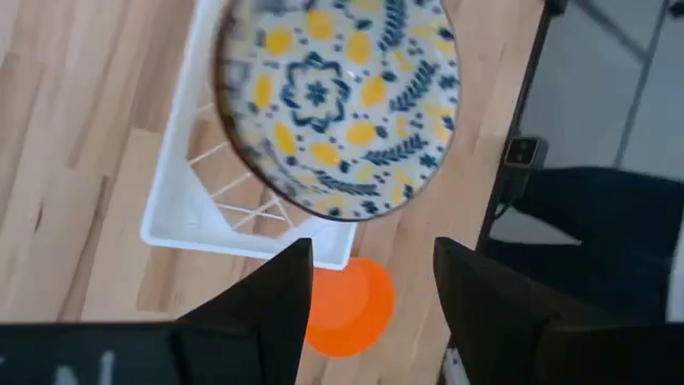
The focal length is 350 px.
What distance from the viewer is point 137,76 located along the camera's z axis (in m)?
0.319

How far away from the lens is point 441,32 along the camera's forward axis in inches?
6.84

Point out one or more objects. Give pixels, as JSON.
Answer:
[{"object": "patterned bowl", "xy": [337, 102]}]

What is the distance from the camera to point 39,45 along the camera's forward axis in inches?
11.32

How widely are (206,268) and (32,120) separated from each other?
0.200m

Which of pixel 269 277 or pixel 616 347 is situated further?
pixel 269 277

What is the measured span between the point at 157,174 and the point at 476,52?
443mm

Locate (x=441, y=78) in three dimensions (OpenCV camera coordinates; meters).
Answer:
(0.051, -0.062, 0.181)

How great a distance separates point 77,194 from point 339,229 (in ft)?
0.805

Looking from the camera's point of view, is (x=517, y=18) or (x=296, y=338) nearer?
(x=296, y=338)

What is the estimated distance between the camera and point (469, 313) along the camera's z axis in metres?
0.082

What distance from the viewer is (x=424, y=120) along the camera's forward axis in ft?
0.615

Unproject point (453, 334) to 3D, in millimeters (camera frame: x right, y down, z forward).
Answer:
(29, 37, 92)

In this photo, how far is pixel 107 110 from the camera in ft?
1.026

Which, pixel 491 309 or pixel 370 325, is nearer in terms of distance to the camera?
pixel 491 309

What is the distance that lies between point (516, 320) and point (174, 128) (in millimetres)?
203

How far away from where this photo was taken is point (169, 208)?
0.696ft

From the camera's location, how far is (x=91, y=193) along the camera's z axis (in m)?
0.316
